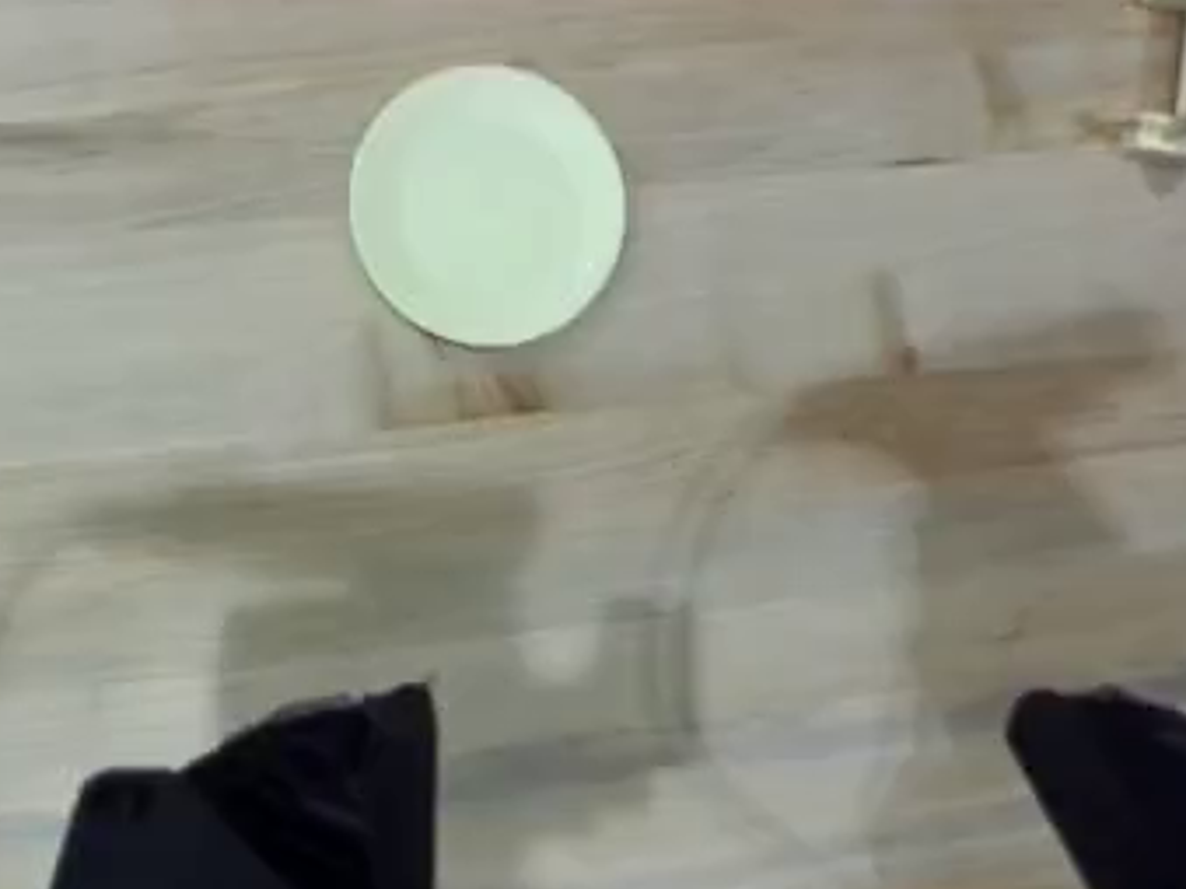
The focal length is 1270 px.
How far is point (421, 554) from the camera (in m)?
0.54
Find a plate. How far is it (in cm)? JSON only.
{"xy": [491, 187], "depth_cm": 53.0}
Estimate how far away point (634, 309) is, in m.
0.54
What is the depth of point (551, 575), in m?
0.54
